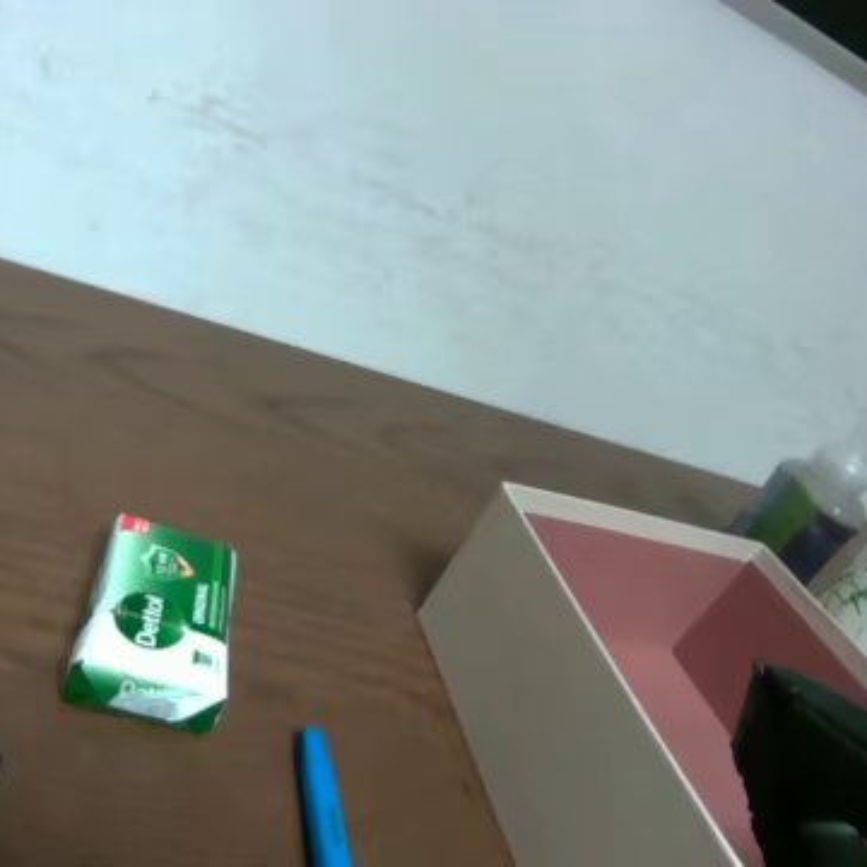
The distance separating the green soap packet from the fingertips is 0.208 metres.
